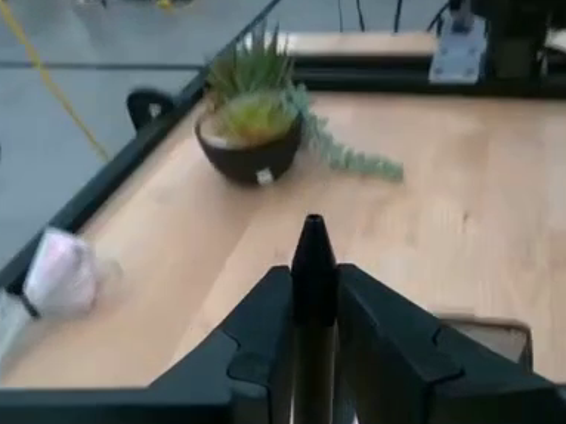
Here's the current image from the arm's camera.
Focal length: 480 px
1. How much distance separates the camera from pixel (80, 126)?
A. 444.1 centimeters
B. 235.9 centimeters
B
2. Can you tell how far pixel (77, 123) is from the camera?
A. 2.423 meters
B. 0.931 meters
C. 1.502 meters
A
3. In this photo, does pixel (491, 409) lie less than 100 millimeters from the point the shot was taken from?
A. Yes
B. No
A
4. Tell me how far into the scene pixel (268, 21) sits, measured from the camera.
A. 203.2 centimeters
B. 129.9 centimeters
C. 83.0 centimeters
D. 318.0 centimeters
D
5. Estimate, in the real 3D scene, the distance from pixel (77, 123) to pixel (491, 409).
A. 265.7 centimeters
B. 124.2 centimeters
A
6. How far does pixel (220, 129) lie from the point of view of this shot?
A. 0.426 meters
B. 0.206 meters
A
